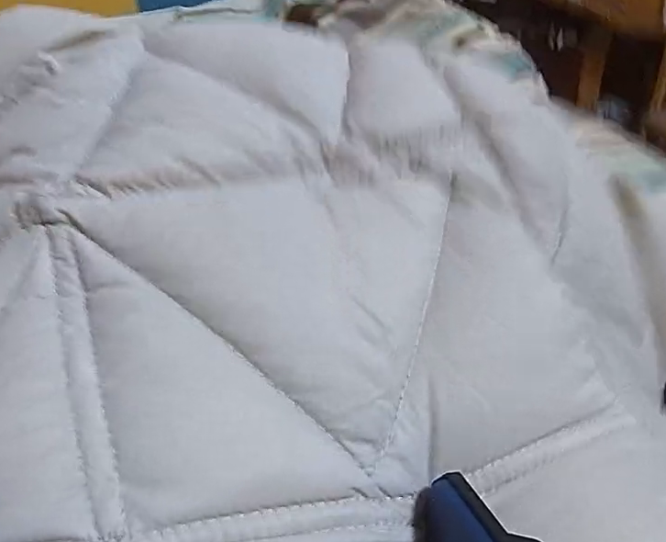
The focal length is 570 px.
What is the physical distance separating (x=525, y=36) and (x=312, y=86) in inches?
62.13

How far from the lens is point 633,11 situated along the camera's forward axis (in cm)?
143.5

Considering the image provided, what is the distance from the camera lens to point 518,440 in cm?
11.9

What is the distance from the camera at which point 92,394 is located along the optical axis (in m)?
0.099

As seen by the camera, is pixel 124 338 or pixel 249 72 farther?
pixel 249 72

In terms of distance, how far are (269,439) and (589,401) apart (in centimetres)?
8.1

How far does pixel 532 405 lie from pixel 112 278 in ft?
0.327

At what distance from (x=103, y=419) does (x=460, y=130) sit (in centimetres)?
13.1

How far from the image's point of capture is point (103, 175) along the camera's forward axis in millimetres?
136

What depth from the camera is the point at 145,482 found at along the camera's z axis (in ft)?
0.293

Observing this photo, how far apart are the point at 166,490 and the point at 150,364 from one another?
0.026m

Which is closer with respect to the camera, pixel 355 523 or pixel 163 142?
pixel 355 523

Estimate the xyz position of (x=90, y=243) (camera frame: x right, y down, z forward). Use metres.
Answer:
(-0.056, -0.007, 0.125)

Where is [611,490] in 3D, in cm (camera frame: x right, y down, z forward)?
(6.7, 4.7, 11.3)

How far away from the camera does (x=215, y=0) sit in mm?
903

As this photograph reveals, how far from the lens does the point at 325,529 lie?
9.2 cm

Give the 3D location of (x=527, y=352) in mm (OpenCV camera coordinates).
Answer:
(47, 18, 130)

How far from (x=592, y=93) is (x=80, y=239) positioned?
1.530m

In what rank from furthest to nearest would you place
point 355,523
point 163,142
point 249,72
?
point 249,72, point 163,142, point 355,523

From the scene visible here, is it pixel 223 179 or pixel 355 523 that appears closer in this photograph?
pixel 355 523

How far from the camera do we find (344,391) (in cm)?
11.1

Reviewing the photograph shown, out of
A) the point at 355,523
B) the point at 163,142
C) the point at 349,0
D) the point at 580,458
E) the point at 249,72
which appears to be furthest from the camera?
the point at 349,0

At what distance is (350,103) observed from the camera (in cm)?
16.6
